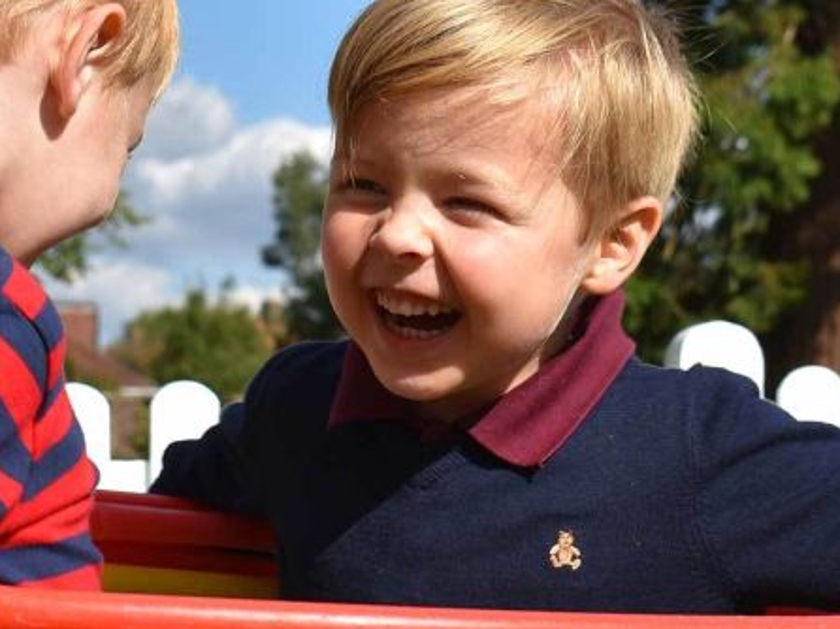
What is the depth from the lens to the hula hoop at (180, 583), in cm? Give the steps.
Edges: (103, 578), (275, 587)
True span across the view ~ 21.9 cm
Span in pixels = sqrt((275 - 103)**2 + (587 - 578)**2) = 172 px
Focal length ~ 2190 px
Depth = focal length * true span / span in pixels = 2190 * 21.9 / 172 = 278.8 cm
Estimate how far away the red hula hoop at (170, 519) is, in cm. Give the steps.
Edges: (90, 523), (268, 533)
True span across the view ~ 22.3 cm
Span in pixels = sqrt((268 - 90)**2 + (533 - 523)**2) = 178 px
Depth = focal length * true span / span in pixels = 2190 * 22.3 / 178 = 274.4 cm
